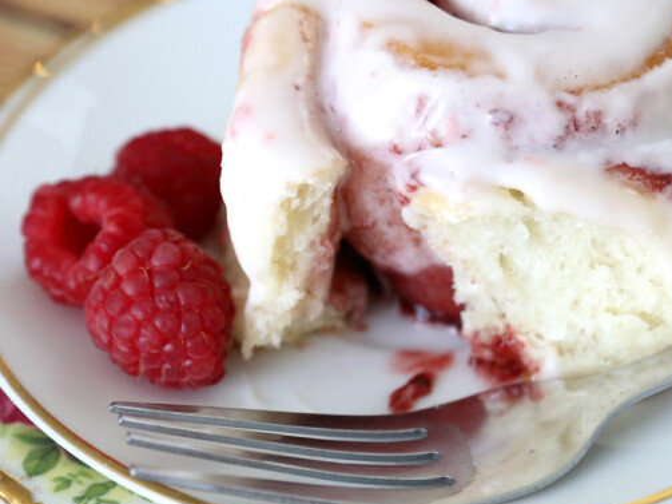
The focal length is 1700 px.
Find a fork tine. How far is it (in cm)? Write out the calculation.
Position in the image: (297, 492)
Endpoints: (131, 473), (452, 492)
Size in the image = sqrt((452 - 131)**2 + (492 - 473)**2) = 322 px
Real size ~ 4.3 cm
Distance = focal length * real size / size in the image = 1700 * 4.3 / 322 = 22.7 cm
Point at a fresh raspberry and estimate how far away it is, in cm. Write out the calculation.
Position in the image: (163, 310)
Endpoints: (131, 241), (198, 387)
Size in the image = sqrt((198 - 131)**2 + (387 - 241)**2) = 161 px
Real size ~ 2.4 cm
Distance = focal length * real size / size in the image = 1700 * 2.4 / 161 = 25.3 cm
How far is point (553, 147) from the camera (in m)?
0.246
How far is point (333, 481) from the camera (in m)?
0.233
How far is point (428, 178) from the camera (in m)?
0.246
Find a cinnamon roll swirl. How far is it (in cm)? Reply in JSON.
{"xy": [494, 111], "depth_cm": 24.4}
